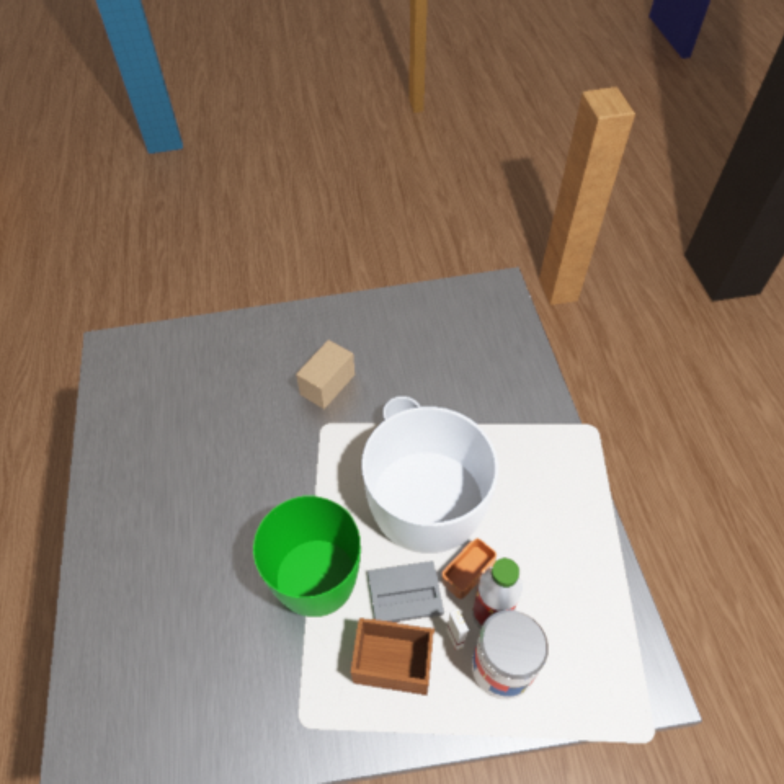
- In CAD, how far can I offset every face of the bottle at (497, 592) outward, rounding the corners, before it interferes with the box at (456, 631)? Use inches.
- 1 in
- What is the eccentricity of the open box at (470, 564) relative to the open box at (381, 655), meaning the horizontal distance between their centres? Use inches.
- 6 in
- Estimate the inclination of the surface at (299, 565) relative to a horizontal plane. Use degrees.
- 0 degrees
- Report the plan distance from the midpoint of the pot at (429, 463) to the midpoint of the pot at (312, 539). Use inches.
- 7 in
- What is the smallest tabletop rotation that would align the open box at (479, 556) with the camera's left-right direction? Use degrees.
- 47 degrees
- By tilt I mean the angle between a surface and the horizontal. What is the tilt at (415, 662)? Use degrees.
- 0 degrees
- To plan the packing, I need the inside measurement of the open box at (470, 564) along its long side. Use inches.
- 3 in
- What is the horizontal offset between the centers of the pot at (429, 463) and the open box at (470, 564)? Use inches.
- 4 in
